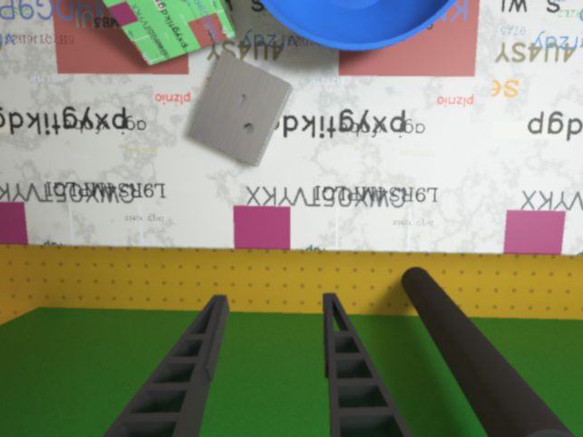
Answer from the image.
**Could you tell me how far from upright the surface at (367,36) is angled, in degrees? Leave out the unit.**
38

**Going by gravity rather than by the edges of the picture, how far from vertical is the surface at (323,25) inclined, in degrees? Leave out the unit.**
43

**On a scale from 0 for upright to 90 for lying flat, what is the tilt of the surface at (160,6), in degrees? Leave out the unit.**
42

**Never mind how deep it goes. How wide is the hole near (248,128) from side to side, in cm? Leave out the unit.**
1.1

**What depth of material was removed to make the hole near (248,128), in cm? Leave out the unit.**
1.3

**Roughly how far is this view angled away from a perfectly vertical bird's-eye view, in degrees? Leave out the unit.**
10

